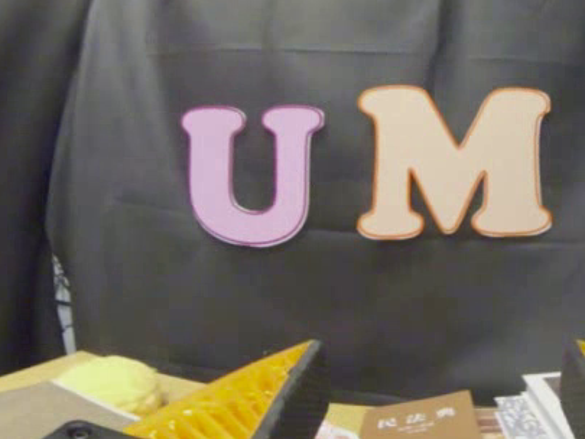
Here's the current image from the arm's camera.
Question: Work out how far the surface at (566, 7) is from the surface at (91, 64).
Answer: Just about 116.3 cm.

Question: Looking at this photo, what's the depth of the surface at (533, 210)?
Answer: Estimated at 81.0 cm.

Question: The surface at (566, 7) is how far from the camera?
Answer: Close to 78.3 cm.

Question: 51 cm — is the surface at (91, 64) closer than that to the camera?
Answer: No

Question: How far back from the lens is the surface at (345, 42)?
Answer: About 94.7 cm from the camera.

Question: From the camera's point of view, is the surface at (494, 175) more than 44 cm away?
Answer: Yes

